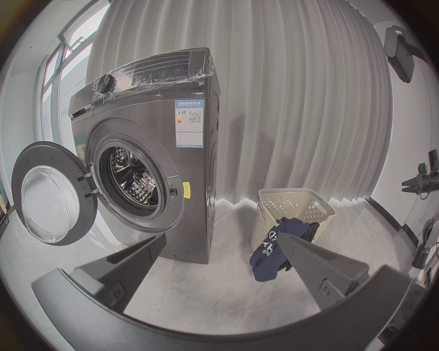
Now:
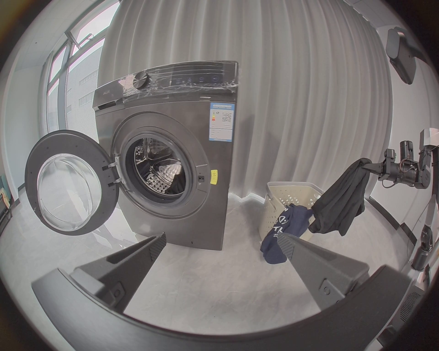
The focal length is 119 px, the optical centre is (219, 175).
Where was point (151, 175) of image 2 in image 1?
[134, 182]
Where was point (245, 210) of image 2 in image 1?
[237, 218]
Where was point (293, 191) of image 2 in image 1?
[289, 198]
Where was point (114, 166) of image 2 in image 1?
[91, 176]
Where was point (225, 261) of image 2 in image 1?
[211, 276]
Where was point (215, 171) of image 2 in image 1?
[187, 184]
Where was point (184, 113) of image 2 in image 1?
[147, 117]
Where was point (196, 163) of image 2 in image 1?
[166, 174]
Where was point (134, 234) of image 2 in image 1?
[119, 243]
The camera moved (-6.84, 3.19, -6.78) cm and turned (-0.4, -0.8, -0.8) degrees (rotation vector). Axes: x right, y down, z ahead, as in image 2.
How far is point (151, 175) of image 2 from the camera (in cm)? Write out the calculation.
Match in image 1: (134, 182)
Lens distortion: too large to triangulate
Depth ≈ 72.4 cm
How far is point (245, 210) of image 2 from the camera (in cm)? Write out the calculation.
Match in image 1: (237, 218)
Lens distortion: small
Corrected for the turn = (237, 218) rotated by (0.4, 0.8, 0.8) degrees = (238, 217)
Disparity in x = 238 − 245 = -7 px, too small to triangulate
Depth ≈ 93.8 cm
